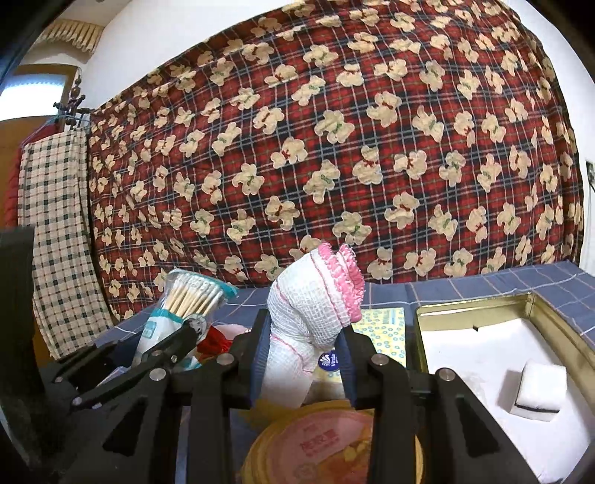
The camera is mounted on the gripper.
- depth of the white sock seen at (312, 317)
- 3.7 in
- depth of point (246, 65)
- 15.5 in
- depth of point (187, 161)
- 18.9 in
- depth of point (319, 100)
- 14.9 in
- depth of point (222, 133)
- 17.6 in
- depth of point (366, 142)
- 15.1 in
